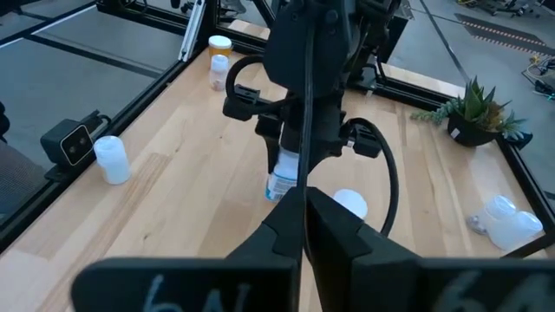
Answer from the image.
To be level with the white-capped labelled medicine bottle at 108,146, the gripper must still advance 227 mm.
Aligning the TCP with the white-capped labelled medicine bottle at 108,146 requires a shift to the left.
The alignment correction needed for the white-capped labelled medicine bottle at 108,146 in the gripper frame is 218 mm left and 56 mm down.
